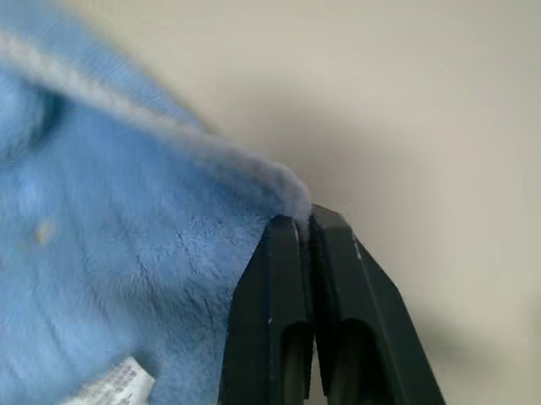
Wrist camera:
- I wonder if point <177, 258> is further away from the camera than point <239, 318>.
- Yes
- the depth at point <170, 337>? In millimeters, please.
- 97 mm
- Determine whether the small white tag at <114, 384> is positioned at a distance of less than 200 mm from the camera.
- Yes
